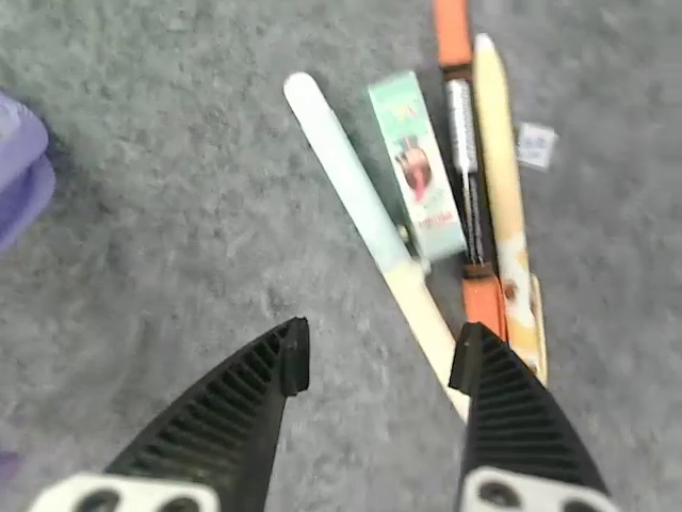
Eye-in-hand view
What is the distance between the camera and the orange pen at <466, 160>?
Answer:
roughly 16.6 cm
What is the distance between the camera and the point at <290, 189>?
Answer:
roughly 17.2 cm
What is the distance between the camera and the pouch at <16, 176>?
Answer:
roughly 13.9 cm
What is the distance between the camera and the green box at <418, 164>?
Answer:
roughly 15.8 cm
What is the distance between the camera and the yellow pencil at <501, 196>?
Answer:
roughly 17.0 cm
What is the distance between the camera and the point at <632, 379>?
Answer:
roughly 20.0 cm
